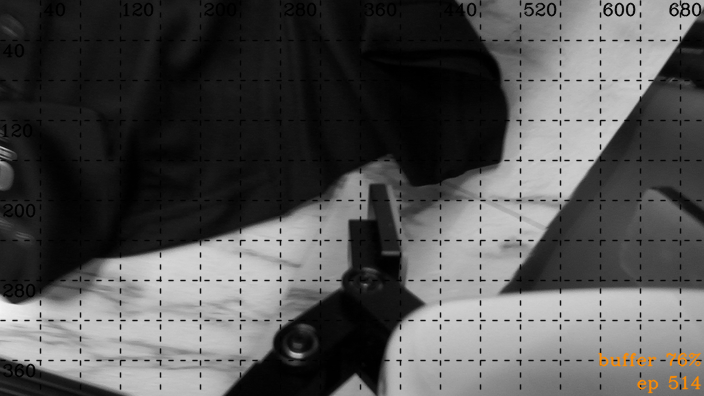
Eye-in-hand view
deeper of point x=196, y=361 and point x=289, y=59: point x=196, y=361
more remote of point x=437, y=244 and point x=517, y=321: point x=437, y=244
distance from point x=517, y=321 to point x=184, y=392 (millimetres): 378
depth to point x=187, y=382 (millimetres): 373
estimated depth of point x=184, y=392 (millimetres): 376
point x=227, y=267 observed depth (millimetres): 335
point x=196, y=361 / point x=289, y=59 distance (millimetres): 258
